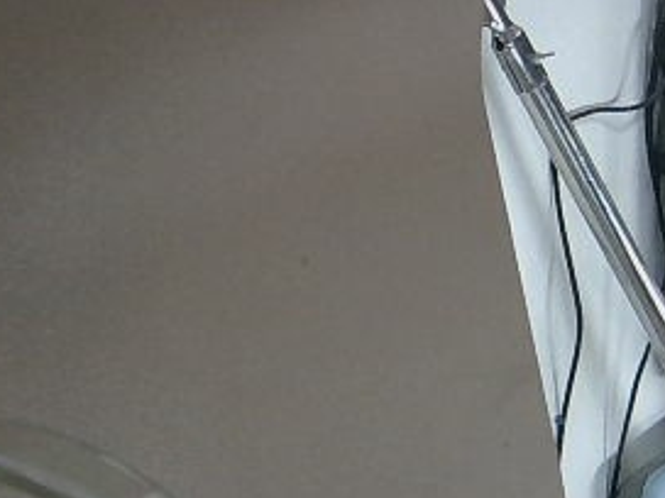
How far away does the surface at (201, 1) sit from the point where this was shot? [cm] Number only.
26.8
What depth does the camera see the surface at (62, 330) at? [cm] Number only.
23.1
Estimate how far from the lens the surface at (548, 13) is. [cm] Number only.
66.9
